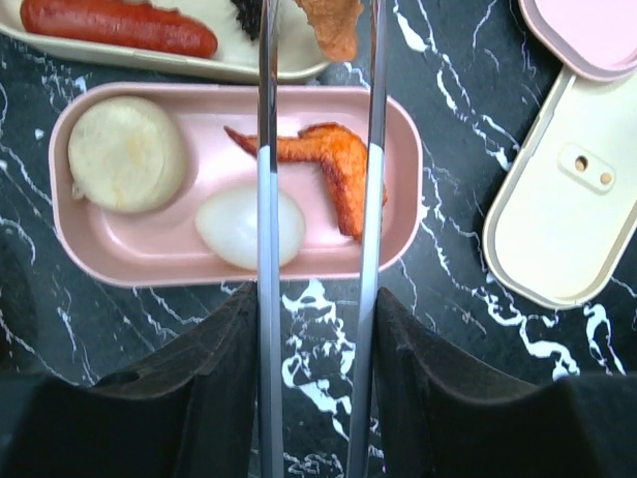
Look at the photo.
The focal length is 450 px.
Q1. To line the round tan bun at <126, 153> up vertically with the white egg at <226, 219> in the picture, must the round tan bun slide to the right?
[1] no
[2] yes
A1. 2

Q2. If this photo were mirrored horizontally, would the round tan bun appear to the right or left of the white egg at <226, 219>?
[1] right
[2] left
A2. 1

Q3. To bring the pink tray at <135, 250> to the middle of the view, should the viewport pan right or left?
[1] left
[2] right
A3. 1

